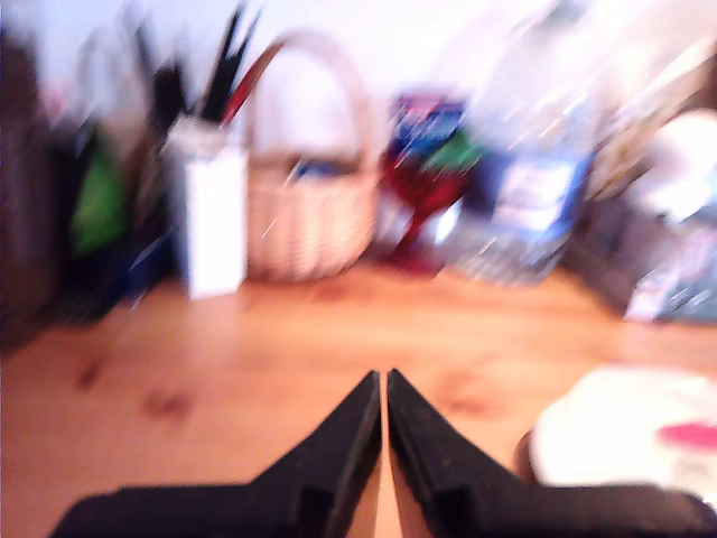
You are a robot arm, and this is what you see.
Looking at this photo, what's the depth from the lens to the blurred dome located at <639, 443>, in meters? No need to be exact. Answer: 0.33 meters
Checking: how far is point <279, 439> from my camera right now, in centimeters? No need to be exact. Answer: 36 centimeters
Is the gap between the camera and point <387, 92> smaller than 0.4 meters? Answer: No
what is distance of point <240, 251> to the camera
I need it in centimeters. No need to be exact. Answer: 55 centimeters
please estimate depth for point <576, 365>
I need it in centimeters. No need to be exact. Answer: 50 centimeters
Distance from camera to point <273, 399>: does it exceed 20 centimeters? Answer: Yes
